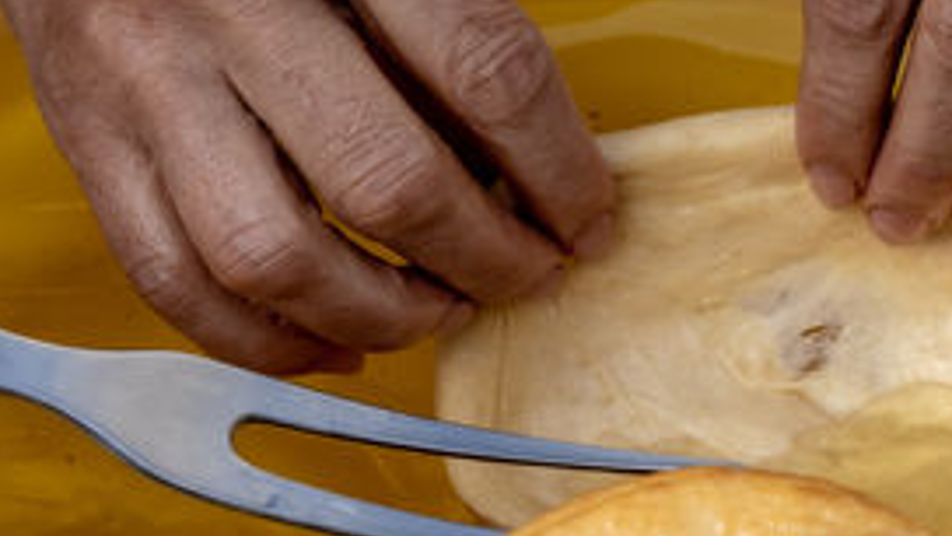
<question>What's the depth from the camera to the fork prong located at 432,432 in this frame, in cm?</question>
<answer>83.3 cm</answer>
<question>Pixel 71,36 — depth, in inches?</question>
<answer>33.3 in</answer>
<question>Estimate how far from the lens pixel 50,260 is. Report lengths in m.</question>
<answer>0.989 m</answer>
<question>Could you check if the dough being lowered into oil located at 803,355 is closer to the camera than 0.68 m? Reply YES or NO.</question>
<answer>NO</answer>
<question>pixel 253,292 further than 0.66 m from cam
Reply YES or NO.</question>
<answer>YES</answer>
